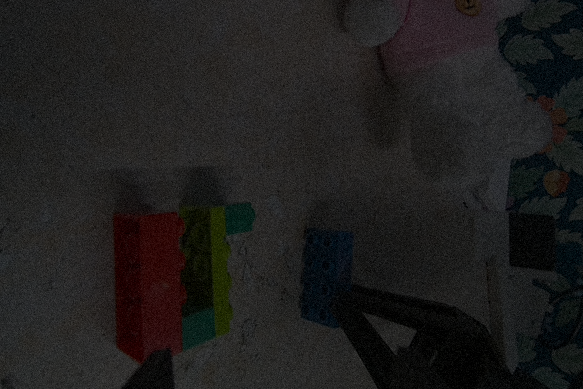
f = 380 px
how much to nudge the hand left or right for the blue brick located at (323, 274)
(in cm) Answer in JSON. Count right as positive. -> {"right_cm": 2.5}
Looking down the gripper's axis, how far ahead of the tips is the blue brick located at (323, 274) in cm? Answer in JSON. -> {"estimate_cm": 15.1}
